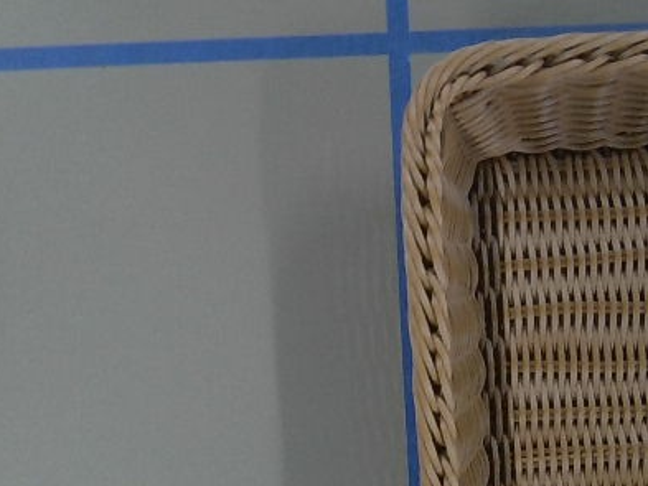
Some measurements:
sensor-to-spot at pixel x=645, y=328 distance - 13.3 in
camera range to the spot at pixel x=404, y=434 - 13.7 in
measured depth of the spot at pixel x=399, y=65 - 14.0 in
